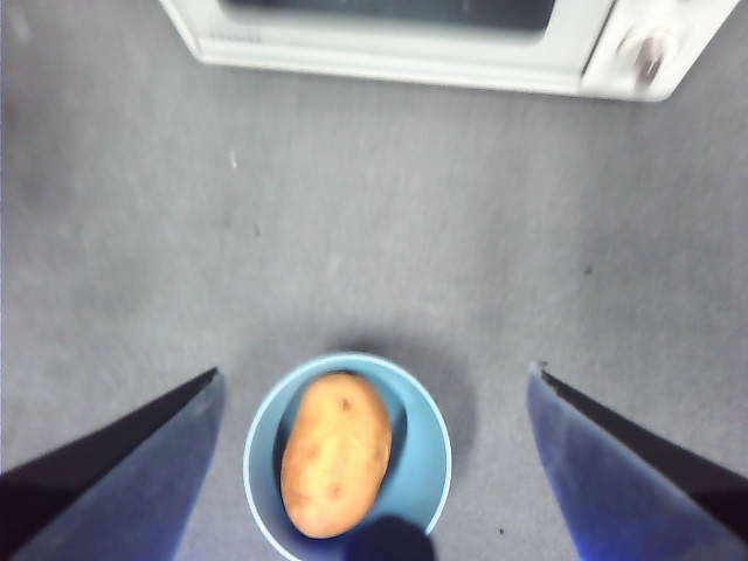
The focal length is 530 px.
- Does the orange-brown potato measure less than 0.032 metres from side to side? (Y/N)
- N
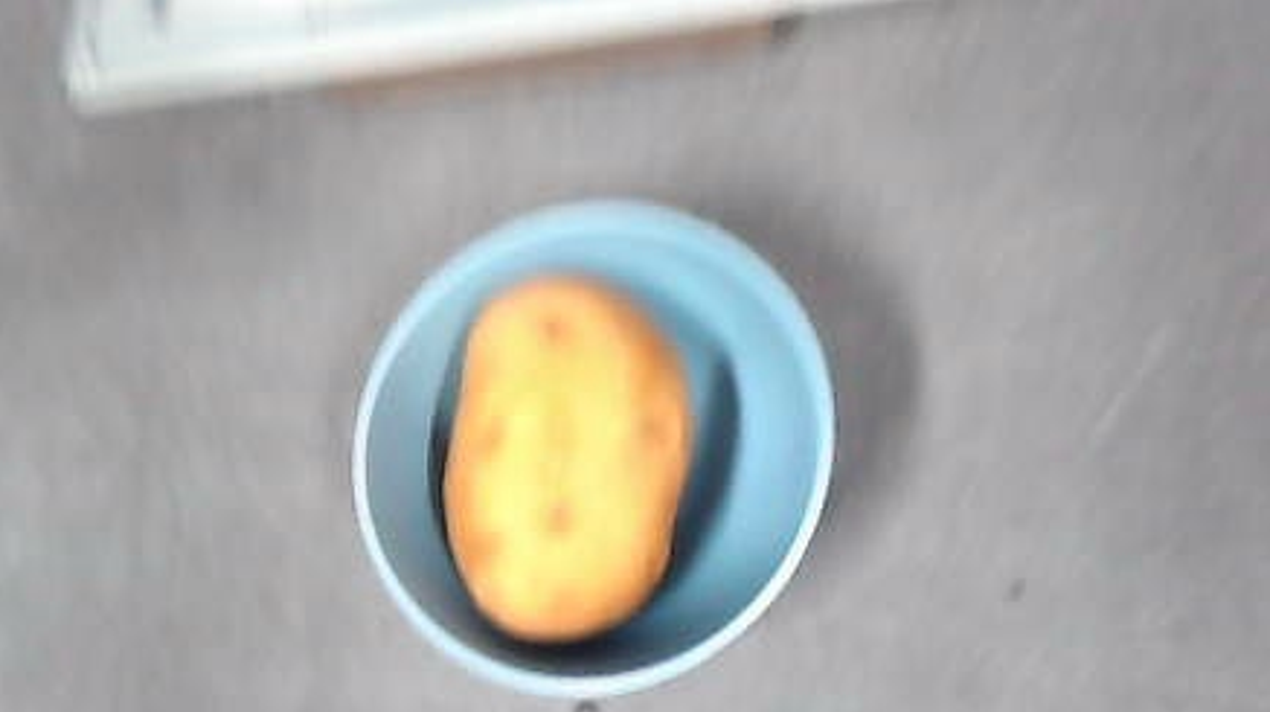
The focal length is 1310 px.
- Does the blue bowl measure less than 0.3 metres from side to side? (Y/N)
- Y
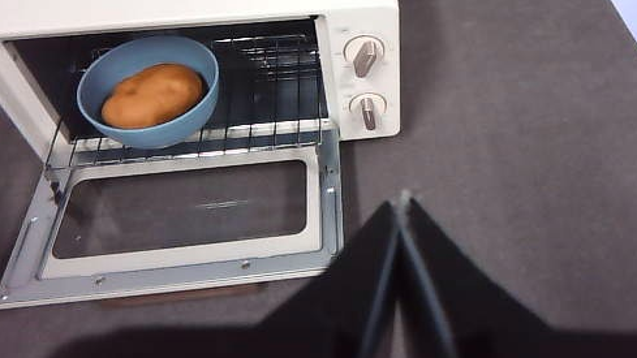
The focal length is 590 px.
- Does the potato measure less than 0.07 metres from side to side? (Y/N)
- Y
